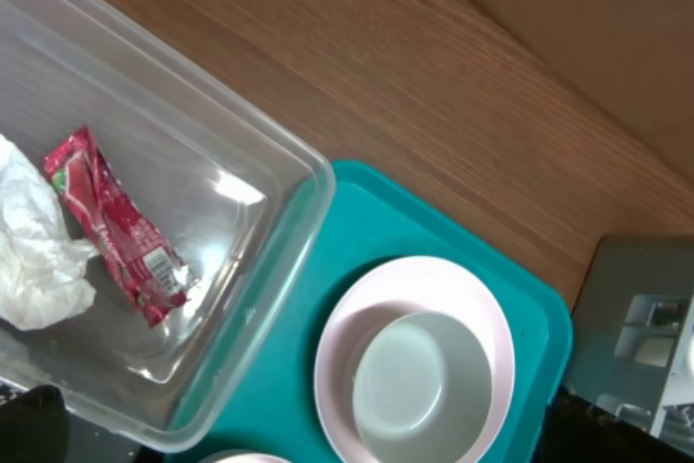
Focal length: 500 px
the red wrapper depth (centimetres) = 32.1
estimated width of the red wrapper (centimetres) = 3.4
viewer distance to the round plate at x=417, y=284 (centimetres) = 41.6
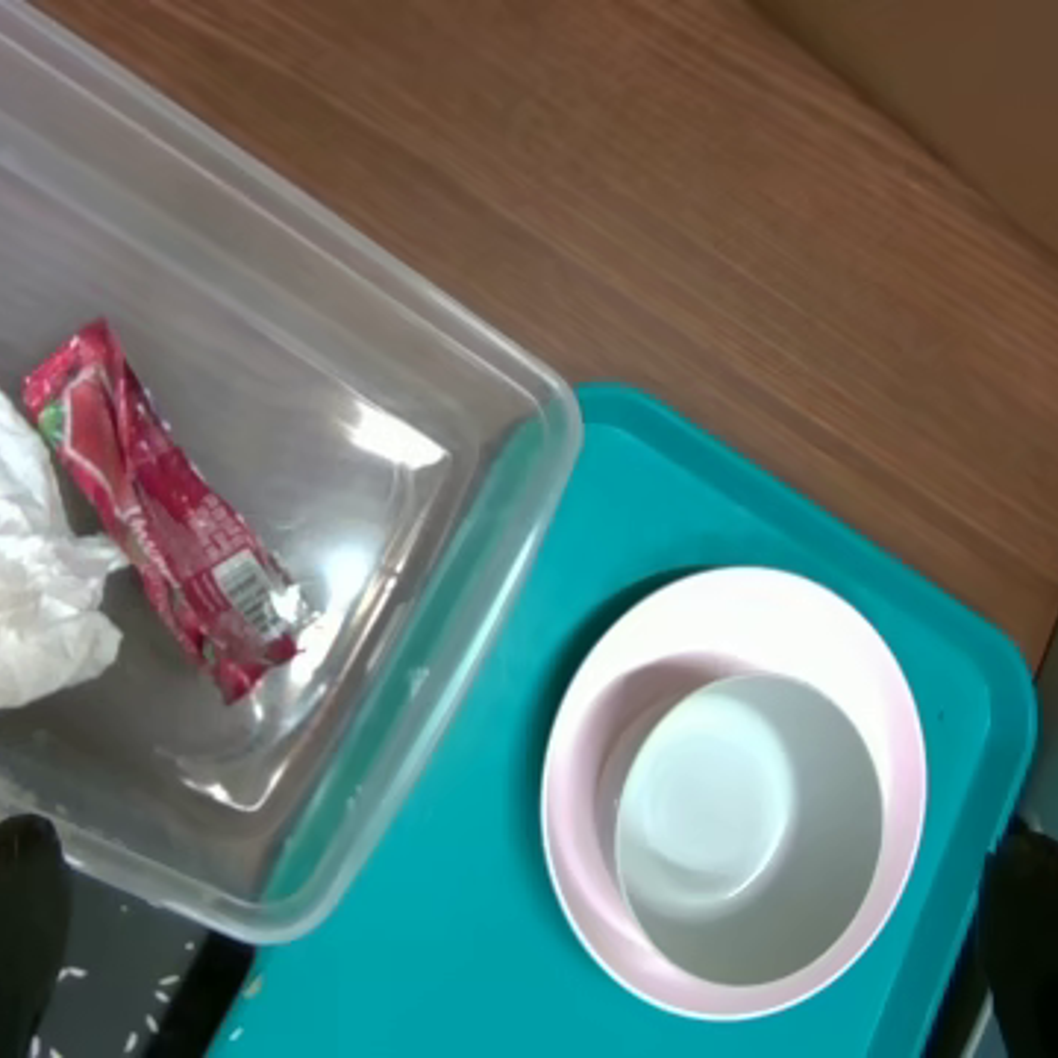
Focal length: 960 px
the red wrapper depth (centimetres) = 32.1
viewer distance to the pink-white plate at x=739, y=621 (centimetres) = 41.5
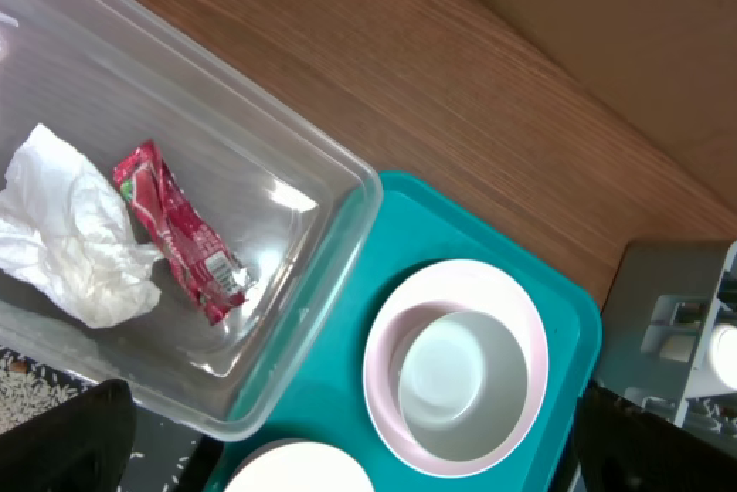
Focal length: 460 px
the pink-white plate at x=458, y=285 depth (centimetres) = 41.6
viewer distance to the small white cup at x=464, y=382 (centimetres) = 42.0
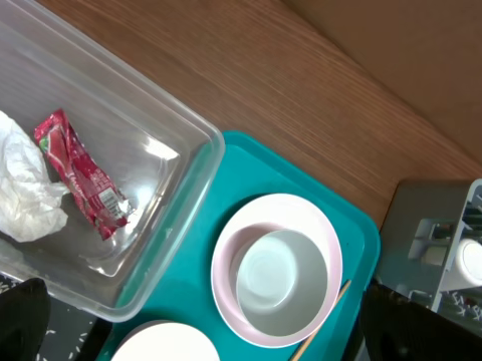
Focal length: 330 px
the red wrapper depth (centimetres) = 33.8
